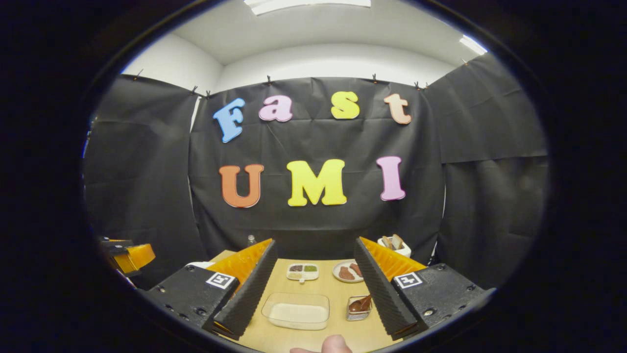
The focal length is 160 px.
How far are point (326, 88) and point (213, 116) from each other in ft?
3.039

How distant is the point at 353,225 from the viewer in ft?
2.983

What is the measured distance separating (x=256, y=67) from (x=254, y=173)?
1.521 metres

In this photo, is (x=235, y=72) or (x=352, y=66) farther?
(x=235, y=72)

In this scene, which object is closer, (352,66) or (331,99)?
(331,99)

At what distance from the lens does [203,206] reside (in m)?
0.917

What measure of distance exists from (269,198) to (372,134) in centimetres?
82.8

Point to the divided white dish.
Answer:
(302, 271)

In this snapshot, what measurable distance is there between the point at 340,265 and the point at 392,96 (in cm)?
140.1

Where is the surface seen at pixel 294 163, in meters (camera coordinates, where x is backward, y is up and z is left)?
(-0.981, 0.114, 0.129)

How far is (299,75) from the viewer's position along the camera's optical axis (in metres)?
1.131

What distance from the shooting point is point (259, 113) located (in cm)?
97.3

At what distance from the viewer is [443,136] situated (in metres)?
0.849

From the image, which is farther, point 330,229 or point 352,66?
point 352,66

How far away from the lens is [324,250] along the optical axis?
91.2 centimetres

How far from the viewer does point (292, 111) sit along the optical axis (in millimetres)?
1007

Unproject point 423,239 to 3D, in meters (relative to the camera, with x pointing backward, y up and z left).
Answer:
(-0.861, -0.492, -0.796)

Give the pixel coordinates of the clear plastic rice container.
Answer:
(296, 311)

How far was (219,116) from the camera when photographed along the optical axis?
95.0cm
